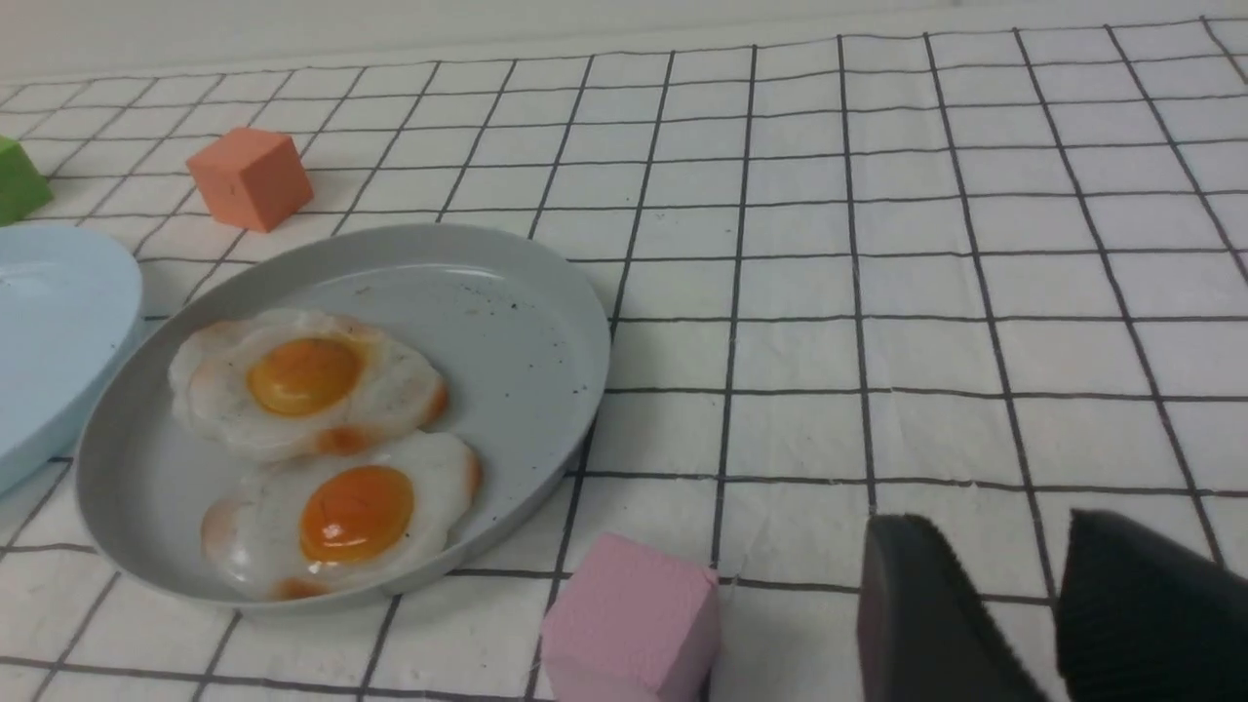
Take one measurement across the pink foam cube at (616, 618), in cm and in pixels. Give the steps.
Physical size ≈ 4.5 cm
Edge pixels: (545, 618), (719, 618)
Size in pixels = 719 - 545 = 174 px
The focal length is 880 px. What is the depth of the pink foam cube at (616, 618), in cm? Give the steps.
Distance from the camera = focal length · physical size / size in pixels = 880 · 4.5 / 174 = 22.8 cm
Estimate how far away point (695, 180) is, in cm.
42.1
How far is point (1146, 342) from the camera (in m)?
0.31
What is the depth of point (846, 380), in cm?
31.6
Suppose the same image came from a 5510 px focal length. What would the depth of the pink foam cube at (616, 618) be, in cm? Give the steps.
Distance from the camera = focal length · physical size / size in pixels = 5510 · 4.5 / 174 = 142.5 cm
